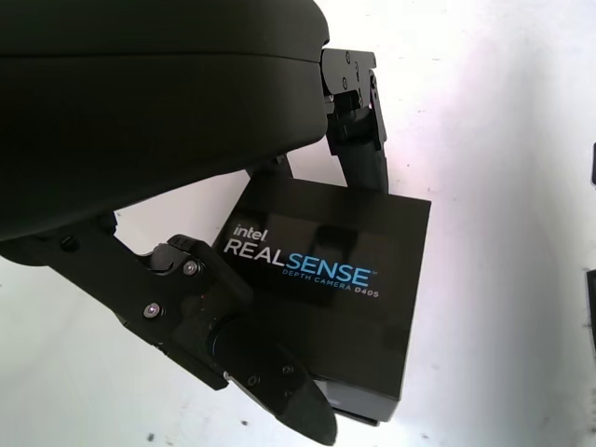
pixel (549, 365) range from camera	17.9 cm
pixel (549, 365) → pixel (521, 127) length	13.9 cm
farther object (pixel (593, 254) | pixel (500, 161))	pixel (500, 161)
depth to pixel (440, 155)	23.1 cm
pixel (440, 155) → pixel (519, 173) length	4.7 cm
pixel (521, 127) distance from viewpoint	22.5 cm
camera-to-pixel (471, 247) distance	21.1 cm
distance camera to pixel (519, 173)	21.8 cm
